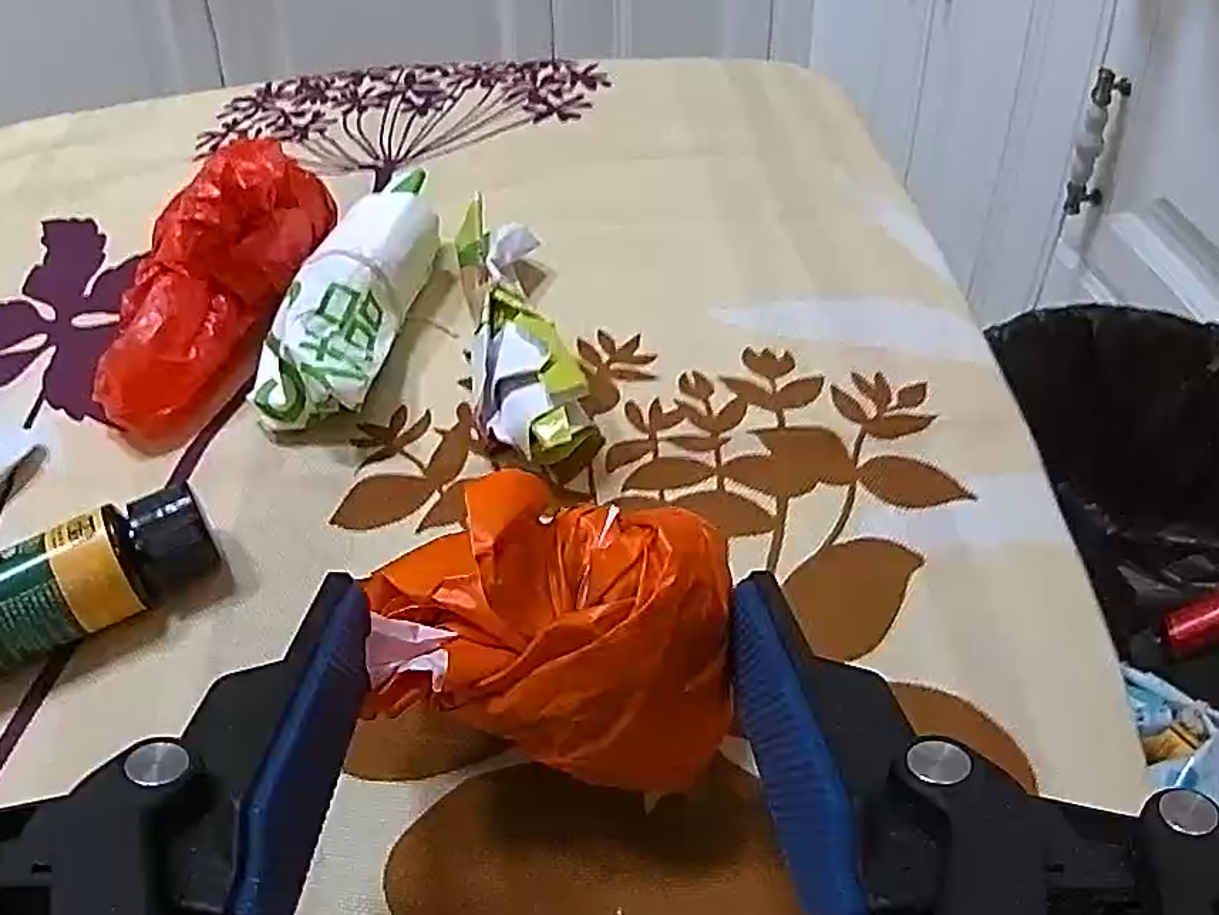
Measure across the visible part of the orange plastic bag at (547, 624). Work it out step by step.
True size ≈ 5.1 cm
Opposite edges: (368, 580), (726, 668)
Size in the image = √((726 − 368)² + (668 − 580)²) = 369 px
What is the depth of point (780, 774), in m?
0.089
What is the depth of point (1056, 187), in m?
0.616
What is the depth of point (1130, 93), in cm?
49.8
